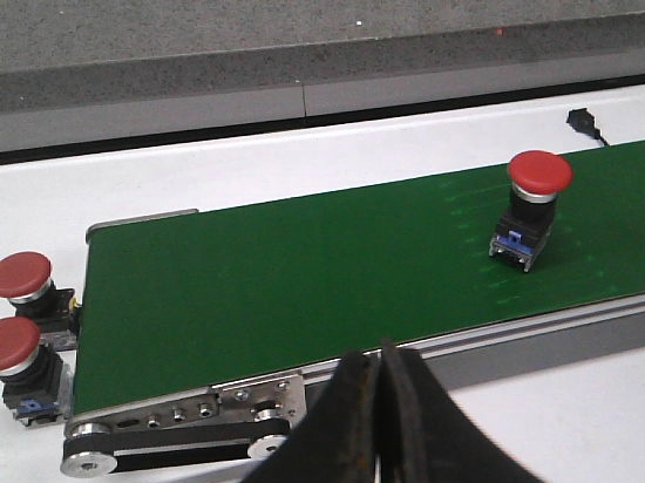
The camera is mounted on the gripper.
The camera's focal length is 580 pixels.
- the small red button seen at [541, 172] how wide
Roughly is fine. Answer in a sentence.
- The physical width of the small red button seen at [541, 172] comes out to 4 cm.
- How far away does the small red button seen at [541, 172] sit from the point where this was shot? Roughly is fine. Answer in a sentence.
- Relative to the camera, the small red button seen at [541, 172] sits at a depth of 35 cm.
